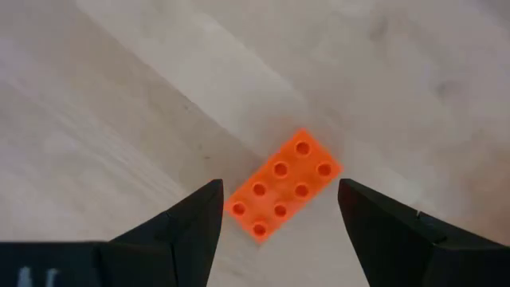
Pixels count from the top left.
Looking at the picture, what's the actual width of the orange block in cm? 3.0 cm
Need to know how long the orange block is before moving on. I need it in cm. 6.1 cm
What's the z-distance of the orange block from the camera in cm? 13.3 cm
